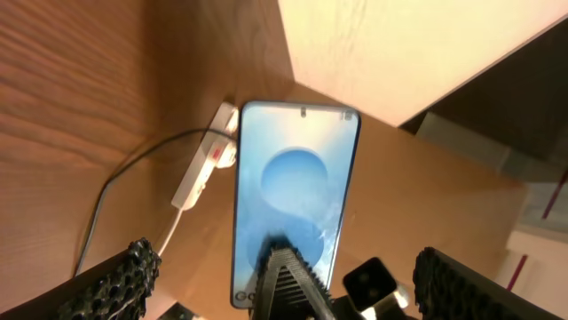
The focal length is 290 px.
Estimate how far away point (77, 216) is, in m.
0.308
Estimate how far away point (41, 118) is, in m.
0.220
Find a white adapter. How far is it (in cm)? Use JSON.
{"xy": [216, 155], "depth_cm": 49.2}
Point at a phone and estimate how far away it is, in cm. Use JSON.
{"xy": [298, 138], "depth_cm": 17.5}
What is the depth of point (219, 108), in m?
0.513
